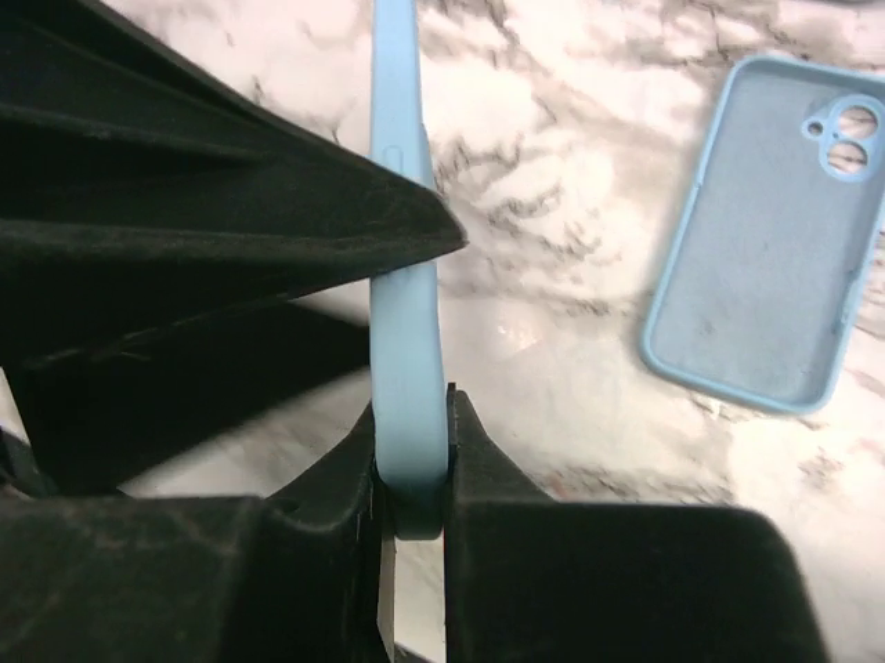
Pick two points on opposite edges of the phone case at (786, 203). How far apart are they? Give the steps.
Physical size ≈ 15.4 cm
Opposite edges: (726, 399), (828, 68)
Size in pixels = √((828 - 726)² + (399 - 68)²) = 346 px
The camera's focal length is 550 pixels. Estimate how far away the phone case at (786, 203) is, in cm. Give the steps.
Depth = focal length · physical size / size in pixels = 550 · 15.4 / 346 = 24.5 cm
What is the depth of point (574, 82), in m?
0.260
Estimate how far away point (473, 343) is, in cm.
24.8
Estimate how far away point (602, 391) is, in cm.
23.7
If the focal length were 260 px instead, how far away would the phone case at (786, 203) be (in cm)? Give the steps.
Depth = focal length · physical size / size in pixels = 260 · 15.4 / 346 = 11.6 cm
